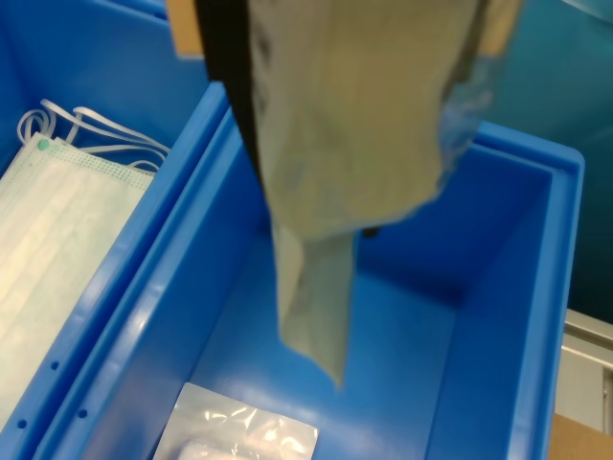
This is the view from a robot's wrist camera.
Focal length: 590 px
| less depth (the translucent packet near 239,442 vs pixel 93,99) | the translucent packet near 239,442 |
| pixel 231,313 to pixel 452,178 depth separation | 5.4 cm |
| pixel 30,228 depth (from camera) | 34.4 cm |
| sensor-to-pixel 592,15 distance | 37.8 cm |
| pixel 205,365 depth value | 32.8 cm |
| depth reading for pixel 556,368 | 21.6 cm |
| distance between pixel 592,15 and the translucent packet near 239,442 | 33.3 cm |
